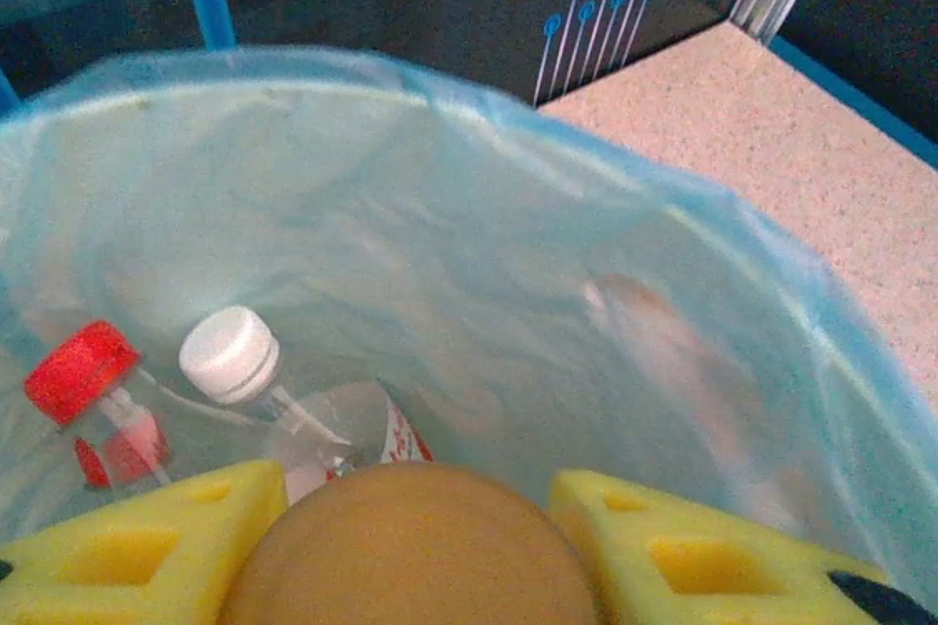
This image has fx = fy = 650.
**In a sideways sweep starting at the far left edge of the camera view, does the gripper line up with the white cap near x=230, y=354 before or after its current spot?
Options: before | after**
before

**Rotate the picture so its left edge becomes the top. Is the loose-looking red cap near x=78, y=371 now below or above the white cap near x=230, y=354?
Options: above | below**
above

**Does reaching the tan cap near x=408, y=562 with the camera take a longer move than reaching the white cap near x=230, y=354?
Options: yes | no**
no

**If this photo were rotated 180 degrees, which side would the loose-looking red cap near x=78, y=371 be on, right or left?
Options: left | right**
right

